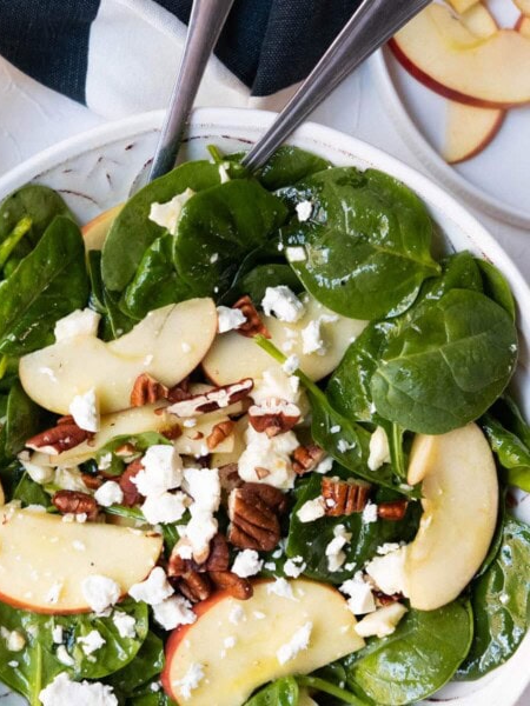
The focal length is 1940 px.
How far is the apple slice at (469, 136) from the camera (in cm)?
74.9
